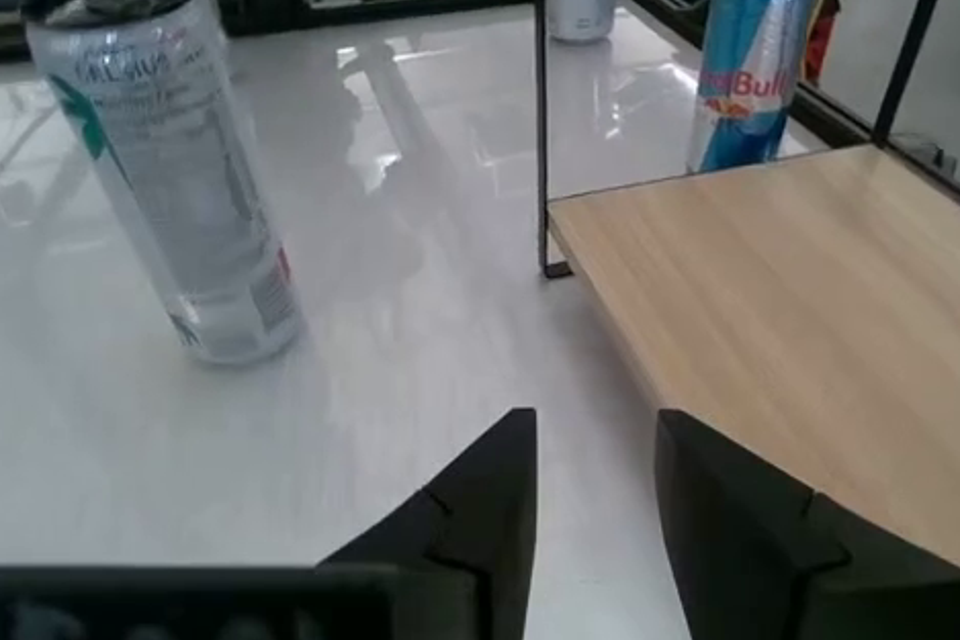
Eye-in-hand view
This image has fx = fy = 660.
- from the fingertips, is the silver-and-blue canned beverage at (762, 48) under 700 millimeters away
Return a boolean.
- True
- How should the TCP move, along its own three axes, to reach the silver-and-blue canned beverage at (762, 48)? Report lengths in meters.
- Using the gripper's own axes, the move from the fingertips to the silver-and-blue canned beverage at (762, 48) is 0.107 meters right, 0.069 meters up and 0.275 meters forward.
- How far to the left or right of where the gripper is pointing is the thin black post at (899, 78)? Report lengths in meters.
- The left-right offset of the thin black post at (899, 78) with respect to the end effector is 0.187 meters right.
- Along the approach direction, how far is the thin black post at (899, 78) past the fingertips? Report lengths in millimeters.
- The approach-axis offset between the TCP and the thin black post at (899, 78) is 285 millimeters.
